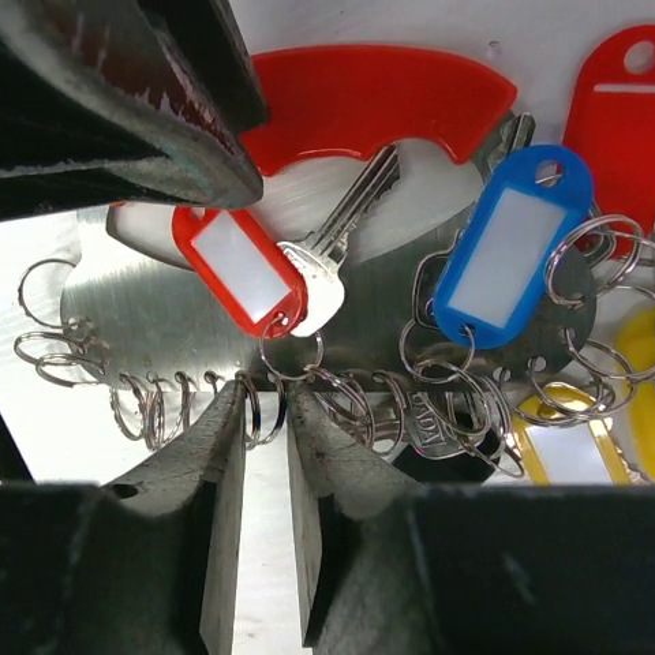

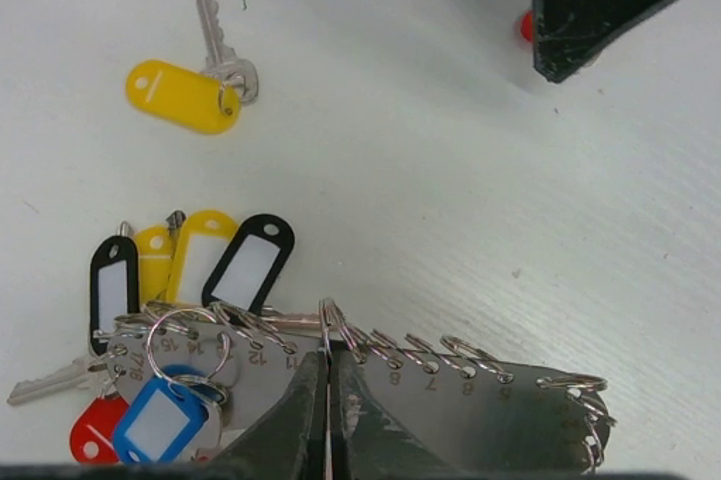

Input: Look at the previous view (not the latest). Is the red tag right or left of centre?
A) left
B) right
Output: B
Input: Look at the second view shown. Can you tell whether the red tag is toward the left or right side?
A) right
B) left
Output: B
